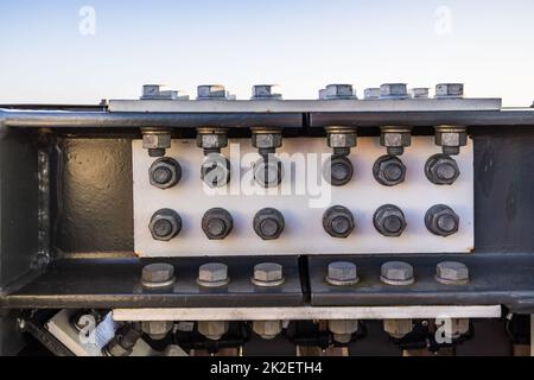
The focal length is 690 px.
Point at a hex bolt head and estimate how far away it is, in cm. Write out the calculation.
Pixel: (337, 92)
Endpoints: (319, 93), (355, 92)
Size in pixels = √((355 - 319)² + (93 - 92)²) = 36 px
Physical size ≈ 4.2 cm
Depth = focal length × physical size / size in pixels = 690 × 4.2 / 36 = 80.5 cm
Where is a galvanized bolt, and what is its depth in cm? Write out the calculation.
Pixel: (396, 273)
Endpoints: (381, 272), (413, 276)
Size in pixels = √((413 - 381)² + (276 - 272)²) = 32 px
Physical size ≈ 3.6 cm
Depth = focal length × physical size / size in pixels = 690 × 3.6 / 32 = 77.6 cm
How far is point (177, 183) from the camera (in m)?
0.829
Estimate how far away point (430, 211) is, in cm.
82.3
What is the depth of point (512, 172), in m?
0.830
